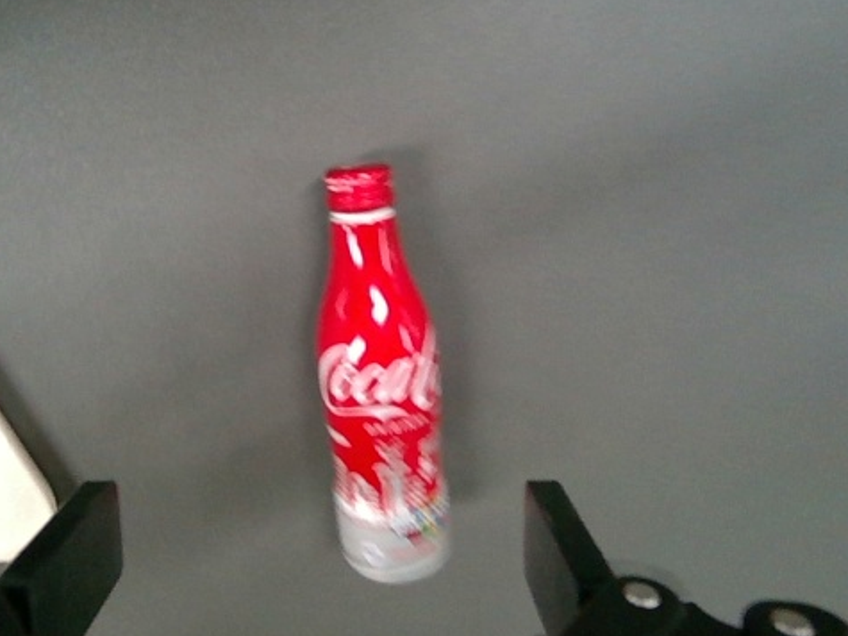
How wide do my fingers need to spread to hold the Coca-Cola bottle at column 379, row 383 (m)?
0.050 m
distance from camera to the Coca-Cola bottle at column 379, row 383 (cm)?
27.7 cm
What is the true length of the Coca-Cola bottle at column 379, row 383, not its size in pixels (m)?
0.181 m
